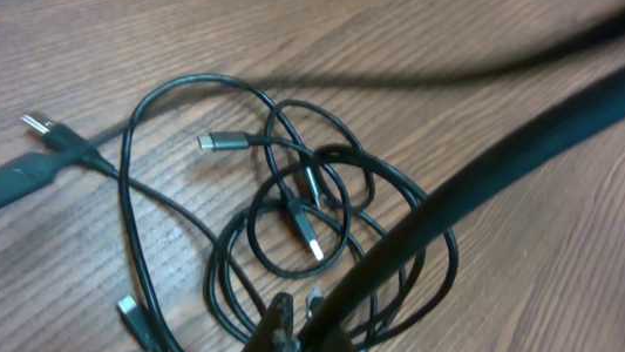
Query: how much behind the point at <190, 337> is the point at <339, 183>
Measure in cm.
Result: 5.6 centimetres.
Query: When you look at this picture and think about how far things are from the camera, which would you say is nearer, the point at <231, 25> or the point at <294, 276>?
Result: The point at <294, 276>.
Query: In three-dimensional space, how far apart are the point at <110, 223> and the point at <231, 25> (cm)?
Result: 17.0 centimetres.
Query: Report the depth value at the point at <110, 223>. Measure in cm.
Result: 20.8 centimetres.
